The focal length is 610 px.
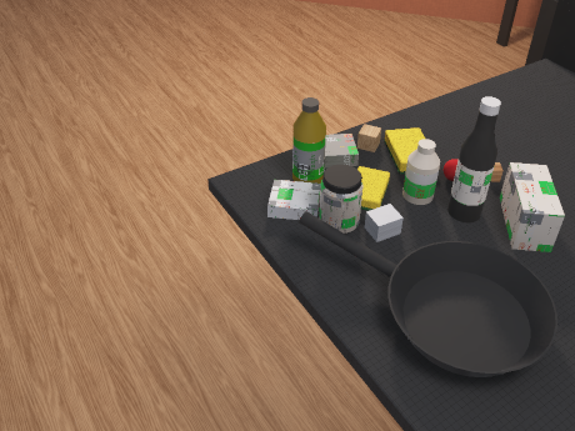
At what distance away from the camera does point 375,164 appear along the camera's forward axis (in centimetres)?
117.8

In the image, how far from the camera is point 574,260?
3.234 ft

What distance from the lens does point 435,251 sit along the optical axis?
3.128ft

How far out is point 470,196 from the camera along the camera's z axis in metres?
1.01

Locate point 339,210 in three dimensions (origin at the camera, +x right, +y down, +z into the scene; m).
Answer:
(0.086, -0.009, 0.991)

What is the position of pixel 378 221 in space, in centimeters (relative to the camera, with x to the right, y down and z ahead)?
(15.1, 1.0, 100.2)

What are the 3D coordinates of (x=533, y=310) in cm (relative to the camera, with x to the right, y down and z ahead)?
(36.4, 14.0, 89.0)

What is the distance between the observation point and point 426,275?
0.95 m

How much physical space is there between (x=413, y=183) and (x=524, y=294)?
0.887 feet

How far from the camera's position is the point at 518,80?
4.693ft

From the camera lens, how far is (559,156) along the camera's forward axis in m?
1.20

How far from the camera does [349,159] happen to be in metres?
1.16

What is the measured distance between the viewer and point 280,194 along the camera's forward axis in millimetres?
1068
